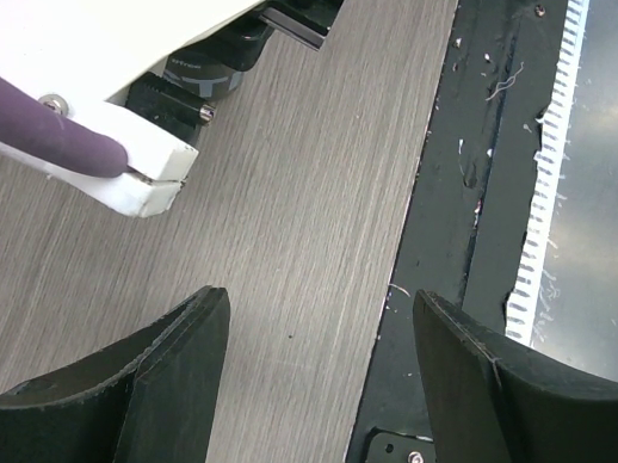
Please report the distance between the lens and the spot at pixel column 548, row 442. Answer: About 6.0cm.
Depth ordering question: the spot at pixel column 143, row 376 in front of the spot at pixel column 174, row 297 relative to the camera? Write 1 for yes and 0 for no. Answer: 1
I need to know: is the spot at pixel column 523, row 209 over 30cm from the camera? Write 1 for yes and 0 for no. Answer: 1
